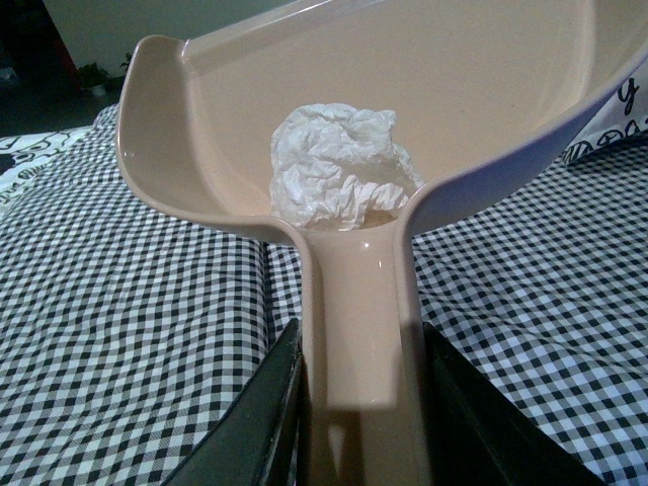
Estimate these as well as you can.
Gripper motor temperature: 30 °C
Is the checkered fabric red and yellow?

No, the checkered fabric is black and white.

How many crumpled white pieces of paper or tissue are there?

Just one

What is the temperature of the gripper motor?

30 °C

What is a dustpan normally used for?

It is used for collecting dirt and debris swept up from a surface.

Which is at a greater distance from the camera, the trash @ column 339, row 167 or the beige dustpan @ column 456, row 90?

the beige dustpan

